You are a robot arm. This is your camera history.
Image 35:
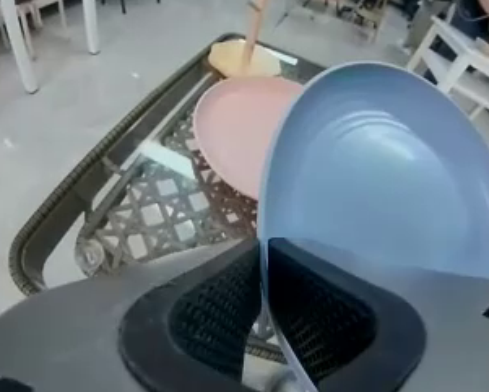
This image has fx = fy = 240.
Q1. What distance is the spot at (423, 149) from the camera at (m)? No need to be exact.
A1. 0.18

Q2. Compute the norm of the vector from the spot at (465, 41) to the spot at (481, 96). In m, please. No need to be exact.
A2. 0.33

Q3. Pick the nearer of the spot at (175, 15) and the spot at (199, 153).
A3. spot at (199, 153)

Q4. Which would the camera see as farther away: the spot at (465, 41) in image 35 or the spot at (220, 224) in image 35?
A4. spot at (465, 41) in image 35

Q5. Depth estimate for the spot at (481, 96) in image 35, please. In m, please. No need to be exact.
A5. 0.96

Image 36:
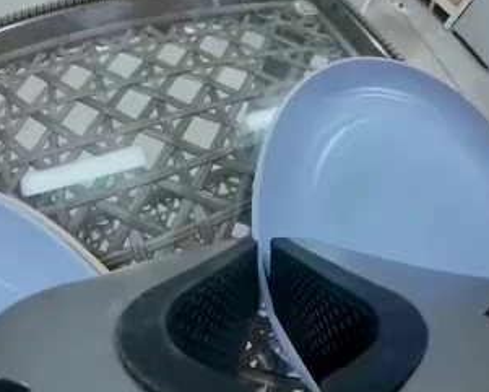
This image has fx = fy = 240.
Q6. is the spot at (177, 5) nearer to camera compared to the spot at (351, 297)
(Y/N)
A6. N

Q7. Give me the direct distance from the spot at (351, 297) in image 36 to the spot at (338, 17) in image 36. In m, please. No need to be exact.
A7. 0.30

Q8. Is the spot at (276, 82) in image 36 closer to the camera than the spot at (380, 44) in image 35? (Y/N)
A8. Y

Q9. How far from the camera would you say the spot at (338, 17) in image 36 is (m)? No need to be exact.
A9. 0.23

